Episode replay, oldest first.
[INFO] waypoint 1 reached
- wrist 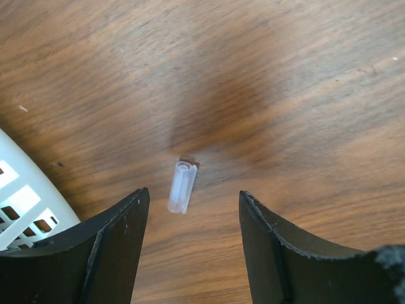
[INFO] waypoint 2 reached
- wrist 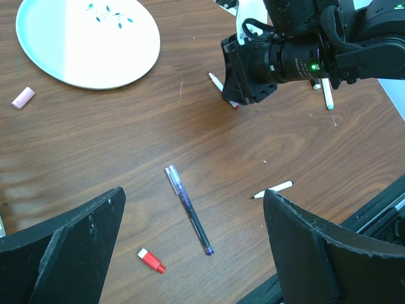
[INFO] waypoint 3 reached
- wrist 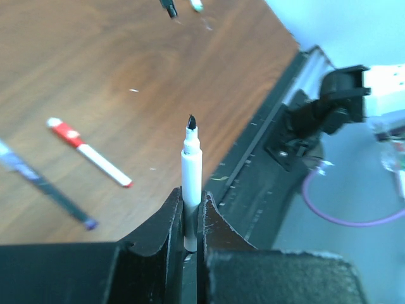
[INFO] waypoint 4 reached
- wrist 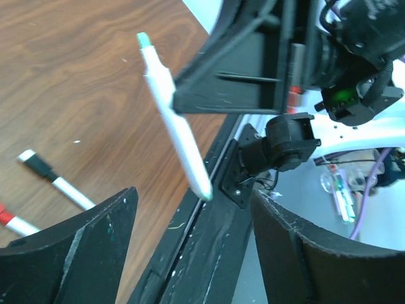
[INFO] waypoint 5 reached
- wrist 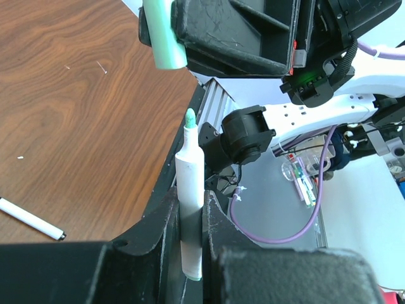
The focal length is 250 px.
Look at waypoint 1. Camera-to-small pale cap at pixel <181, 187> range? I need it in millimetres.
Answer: Estimated at 180 millimeters.
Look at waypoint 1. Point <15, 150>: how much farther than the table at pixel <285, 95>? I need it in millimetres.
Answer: Roughly 31 millimeters.
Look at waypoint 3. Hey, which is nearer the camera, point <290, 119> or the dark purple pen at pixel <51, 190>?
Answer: Looks like the dark purple pen at pixel <51, 190>.
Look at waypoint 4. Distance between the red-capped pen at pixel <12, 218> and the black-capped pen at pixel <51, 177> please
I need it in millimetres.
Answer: Around 50 millimeters, point to point.
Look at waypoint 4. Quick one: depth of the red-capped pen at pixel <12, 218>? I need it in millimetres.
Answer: The depth is 224 millimeters.
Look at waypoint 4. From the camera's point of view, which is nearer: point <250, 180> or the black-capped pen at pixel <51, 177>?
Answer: The nearer one is the black-capped pen at pixel <51, 177>.
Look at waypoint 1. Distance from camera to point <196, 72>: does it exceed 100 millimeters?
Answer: Yes
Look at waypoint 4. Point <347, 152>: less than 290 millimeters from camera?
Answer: No
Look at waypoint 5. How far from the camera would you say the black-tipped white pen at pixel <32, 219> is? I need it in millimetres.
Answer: I'd say 247 millimeters.
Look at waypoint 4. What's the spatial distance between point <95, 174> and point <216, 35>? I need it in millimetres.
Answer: It's about 218 millimeters.
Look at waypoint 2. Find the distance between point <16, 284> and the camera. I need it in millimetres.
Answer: Roughly 64 millimeters from the viewpoint.
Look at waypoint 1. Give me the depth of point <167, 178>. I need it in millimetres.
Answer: Approximately 183 millimeters.
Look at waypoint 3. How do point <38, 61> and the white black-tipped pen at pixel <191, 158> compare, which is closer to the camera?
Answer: The white black-tipped pen at pixel <191, 158> is the nearer one.
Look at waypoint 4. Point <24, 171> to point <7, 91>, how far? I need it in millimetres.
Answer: It comes to 91 millimeters.
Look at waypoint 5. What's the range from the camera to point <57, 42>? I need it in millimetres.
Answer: It's roughly 372 millimeters from the lens.
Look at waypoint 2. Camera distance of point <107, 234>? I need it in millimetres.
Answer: Somewhere near 122 millimeters.
